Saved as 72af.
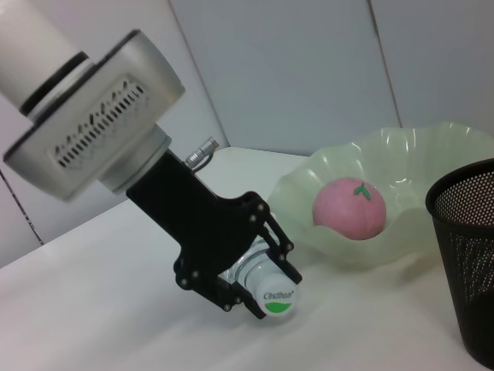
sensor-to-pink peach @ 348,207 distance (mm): 455
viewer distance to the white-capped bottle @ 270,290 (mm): 393
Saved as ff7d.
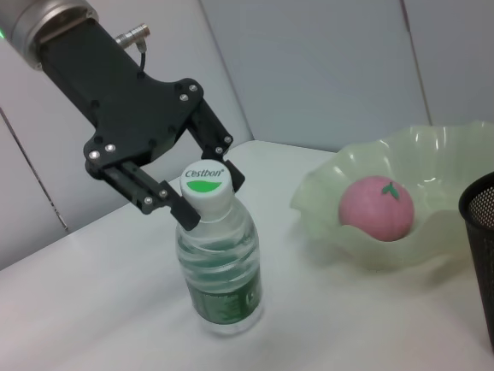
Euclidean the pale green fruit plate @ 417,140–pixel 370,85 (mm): 109
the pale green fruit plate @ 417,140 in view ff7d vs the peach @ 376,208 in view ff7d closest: peach
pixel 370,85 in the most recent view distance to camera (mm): 622
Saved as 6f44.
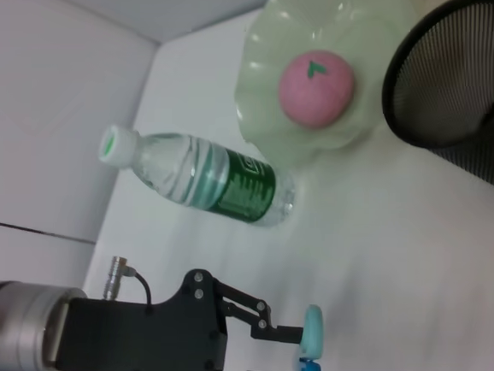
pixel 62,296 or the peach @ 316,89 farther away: peach @ 316,89
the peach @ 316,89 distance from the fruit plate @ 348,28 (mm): 96
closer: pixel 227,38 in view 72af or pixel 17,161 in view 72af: pixel 17,161 in view 72af
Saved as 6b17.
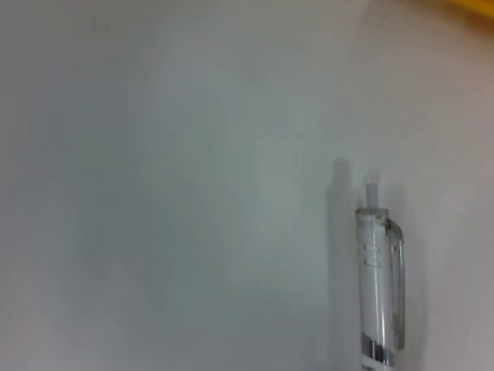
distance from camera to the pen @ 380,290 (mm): 189
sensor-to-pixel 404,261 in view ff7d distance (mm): 430
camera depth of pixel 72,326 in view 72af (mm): 537
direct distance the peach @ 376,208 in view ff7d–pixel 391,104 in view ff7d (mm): 203
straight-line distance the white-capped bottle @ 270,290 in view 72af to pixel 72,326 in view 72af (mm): 252
